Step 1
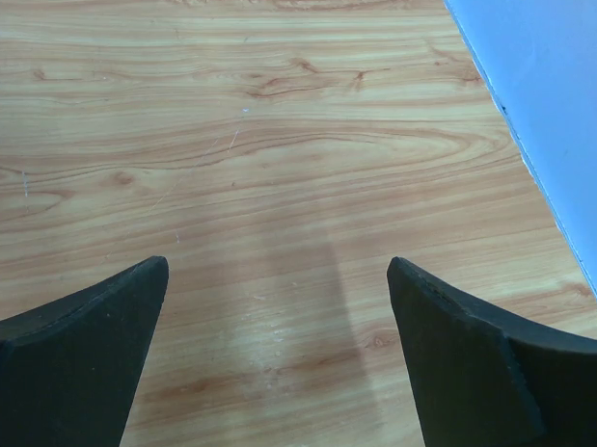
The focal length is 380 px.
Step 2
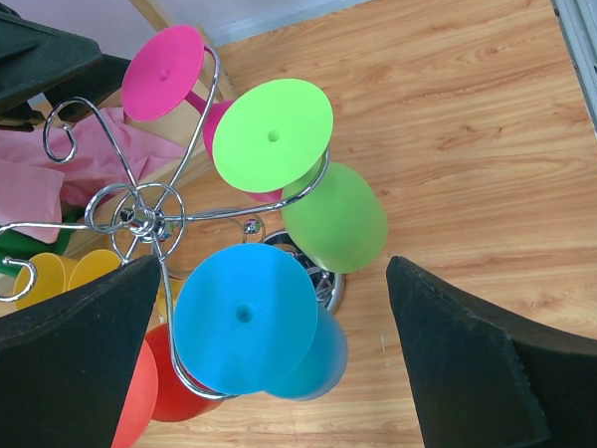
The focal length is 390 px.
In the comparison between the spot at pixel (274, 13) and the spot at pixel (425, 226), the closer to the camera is the spot at pixel (425, 226).
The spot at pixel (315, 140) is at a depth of 20.9 cm.
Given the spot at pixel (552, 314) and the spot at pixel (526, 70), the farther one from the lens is the spot at pixel (526, 70).
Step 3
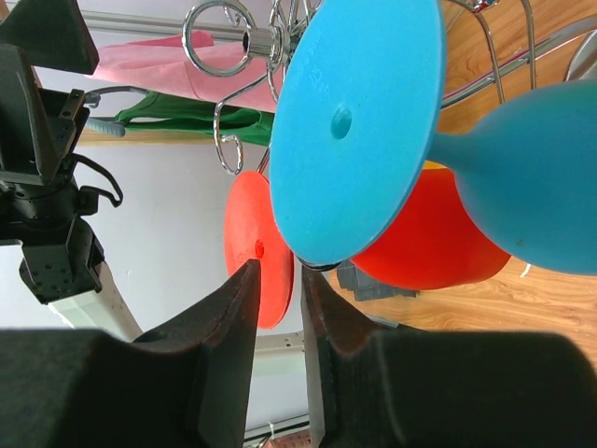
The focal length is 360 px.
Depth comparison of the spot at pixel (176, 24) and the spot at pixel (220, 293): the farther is the spot at pixel (176, 24).
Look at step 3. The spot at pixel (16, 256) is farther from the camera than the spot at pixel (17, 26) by 50.1 cm.
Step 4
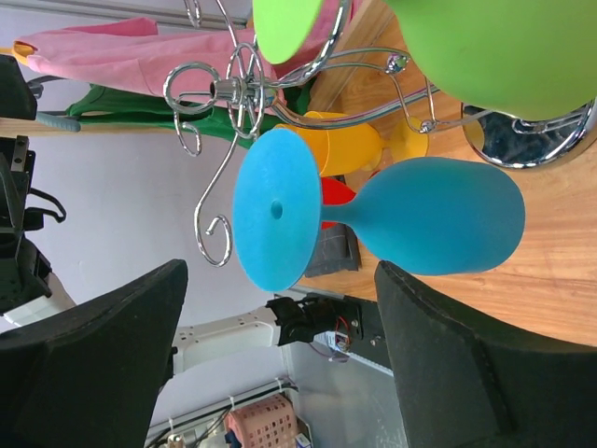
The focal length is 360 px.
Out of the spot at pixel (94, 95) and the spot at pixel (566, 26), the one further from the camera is the spot at pixel (94, 95).
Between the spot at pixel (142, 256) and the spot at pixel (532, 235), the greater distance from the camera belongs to the spot at pixel (142, 256).
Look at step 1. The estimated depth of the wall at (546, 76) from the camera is 30.2 cm.
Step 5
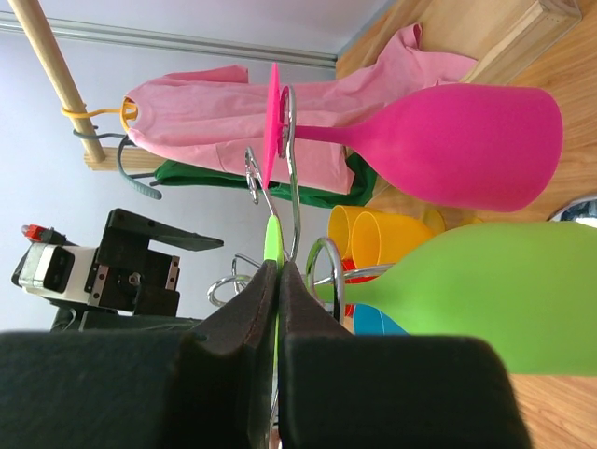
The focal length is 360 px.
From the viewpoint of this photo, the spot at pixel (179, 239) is 40.6 cm away.
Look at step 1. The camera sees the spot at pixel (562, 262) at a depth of 23.9 cm.
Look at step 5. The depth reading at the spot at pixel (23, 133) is 84.4 cm.
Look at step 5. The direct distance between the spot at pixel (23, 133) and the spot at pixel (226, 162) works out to 65.9 cm.
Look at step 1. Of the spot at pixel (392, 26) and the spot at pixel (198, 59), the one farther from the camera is the spot at pixel (392, 26).
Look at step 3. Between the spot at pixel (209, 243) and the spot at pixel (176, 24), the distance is 55.3 cm.
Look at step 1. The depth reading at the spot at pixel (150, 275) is 13.2 cm.
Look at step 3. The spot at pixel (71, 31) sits 25.6 cm from the camera.
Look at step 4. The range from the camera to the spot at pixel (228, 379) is 96.6 cm.
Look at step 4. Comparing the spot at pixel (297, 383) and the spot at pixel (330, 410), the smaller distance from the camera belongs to the spot at pixel (330, 410).
